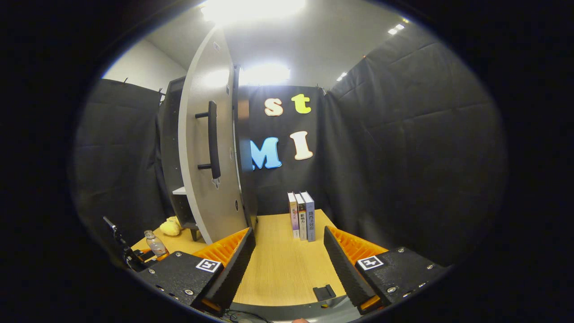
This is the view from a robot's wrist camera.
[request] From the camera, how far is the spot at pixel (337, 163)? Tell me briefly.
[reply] The spot at pixel (337, 163) sits 1.034 m from the camera.
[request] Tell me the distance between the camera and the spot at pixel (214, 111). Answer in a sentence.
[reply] From the look of it, the spot at pixel (214, 111) is 0.191 m from the camera.
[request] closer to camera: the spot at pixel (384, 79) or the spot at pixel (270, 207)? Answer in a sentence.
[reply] Between the spot at pixel (384, 79) and the spot at pixel (270, 207), the one closer to the camera is the spot at pixel (384, 79).
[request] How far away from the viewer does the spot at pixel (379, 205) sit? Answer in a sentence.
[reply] Along the camera's viewing axis, the spot at pixel (379, 205) is 0.653 m out.
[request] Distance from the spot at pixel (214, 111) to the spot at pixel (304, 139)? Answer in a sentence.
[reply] Between the spot at pixel (304, 139) and the spot at pixel (214, 111), the distance is 0.990 m.
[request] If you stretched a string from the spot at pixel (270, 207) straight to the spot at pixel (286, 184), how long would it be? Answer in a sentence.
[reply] The spot at pixel (270, 207) and the spot at pixel (286, 184) sit about 0.241 m from each other.
